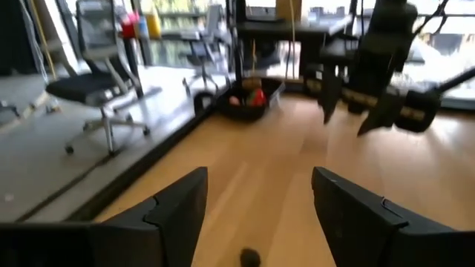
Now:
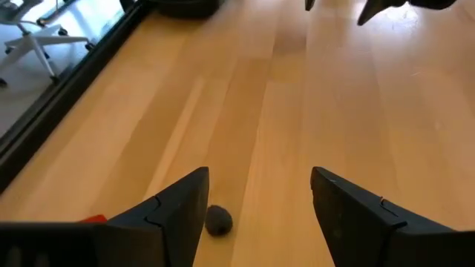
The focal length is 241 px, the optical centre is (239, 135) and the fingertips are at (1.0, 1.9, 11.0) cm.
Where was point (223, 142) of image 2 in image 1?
[258, 207]
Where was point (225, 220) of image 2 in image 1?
[255, 258]
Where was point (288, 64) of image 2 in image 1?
[311, 160]
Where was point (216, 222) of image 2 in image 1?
[247, 259]
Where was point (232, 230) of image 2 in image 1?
[260, 265]
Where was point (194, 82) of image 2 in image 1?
[240, 165]
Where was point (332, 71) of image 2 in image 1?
[346, 169]
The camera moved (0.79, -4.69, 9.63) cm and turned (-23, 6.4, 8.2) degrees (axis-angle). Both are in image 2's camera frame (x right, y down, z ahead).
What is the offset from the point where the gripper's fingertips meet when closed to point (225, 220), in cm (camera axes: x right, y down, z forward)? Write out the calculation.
Same point in image 1: (255, 258)
Lens distortion: small
With the camera's turn undone = (255, 258) rotated by (23, -6.4, -8.2) degrees = (237, 151)
Disparity in y = 151 - 220 = -69 px
Pixels from centre = 151 - 135 = 16 px
Depth = (focal length * move down - pixels from centre * move ahead) / disparity = (241 * (-4.69) - 16 * 9.63) / (-69) = (-1130.29 - 154.08) / (-69) = -1284.37 / (-69) = 18.6 cm
Right of the camera = (x - centre x) * depth / focal length = (225 - 239) * 18.6 / 241 = -1.1 cm
Down from the camera = (y - centre y) * depth / focal length = (220 - 135) * 18.6 / 241 = 6.6 cm
From the fingertips = (right, down, depth) - fingertips = (-1.1, 6.6, 18.6) - (1.0, 1.9, 11.0) = (-2.1, 4.7, 7.6) cm
Is that point where the fingertips would close? no
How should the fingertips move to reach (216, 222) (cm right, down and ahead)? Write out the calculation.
Same point in image 1: (247, 259)
Lens distortion: small
With the camera's turn undone = (247, 259) rotated by (23, -6.4, -8.2) degrees = (230, 153)
Disparity in y = 153 - 222 = -69 px
Pixels from centre = 153 - 135 = 18 px
Depth = (focal length * move down - pixels from centre * move ahead) / disparity = (241 * (-4.69) - 18 * 9.63) / (-69) = (-1130.29 - 173.34) / (-69) = -1303.63 / (-69) = 18.9 cm
Right of the camera = (x - centre x) * depth / focal length = (216 - 239) * 18.9 / 241 = -1.8 cm
Down from the camera = (y - centre y) * depth / focal length = (222 - 135) * 18.9 / 241 = 6.8 cm
From the fingertips = (right, down, depth) - fingertips = (-1.8, 6.8, 18.9) - (1.0, 1.9, 11.0) = (-2.8, 4.9, 7.9) cm
Is that point where the fingertips would close? no
